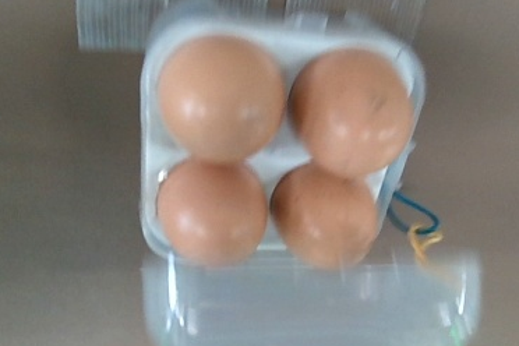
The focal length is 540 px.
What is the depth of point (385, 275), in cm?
30.5
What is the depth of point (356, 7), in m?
0.21
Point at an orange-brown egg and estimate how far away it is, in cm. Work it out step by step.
Location: (222, 95)
Edge pixels: (158, 99), (286, 99)
Span in the image = 286 − 158 = 128 px
True span ≈ 4.3 cm
Depth = focal length × true span / span in the image = 540 × 4.3 / 128 = 18.1 cm
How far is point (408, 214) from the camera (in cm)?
29.2
